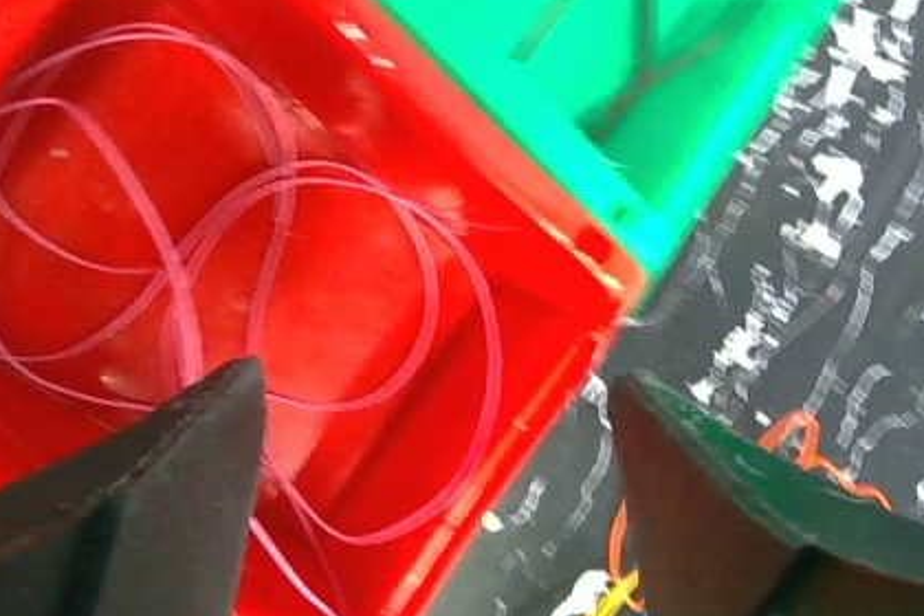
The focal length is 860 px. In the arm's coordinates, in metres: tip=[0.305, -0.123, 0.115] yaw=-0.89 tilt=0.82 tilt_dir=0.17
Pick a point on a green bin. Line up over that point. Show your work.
Green bin: at (727, 71)
Spot straight below the gripper: (272, 289)
Error right in the picture ≈ 0.133 m
Error up in the picture ≈ 0.063 m
Picture right, in the arm's axes = (cos(yaw), sin(yaw)) = (cos(-0.89), sin(-0.89)) = (0.629, -0.777)
Picture up, in the arm's axes = (-sin(yaw), cos(yaw)) = (0.777, 0.629)
Move = error right × picture right + error up × picture up = 0.133 × (0.629, -0.777) + 0.063 × (0.777, 0.629) = (0.133, -0.064) m
New position = tip + move = (0.305, -0.123) + (0.133, -0.064) = (0.438, -0.187) m
Length of the move = √(0.133² + (-0.064)²) = 0.148 m
Lined up to begin with (within 0.02 m)? 0.148 ≥ 0.02, so no
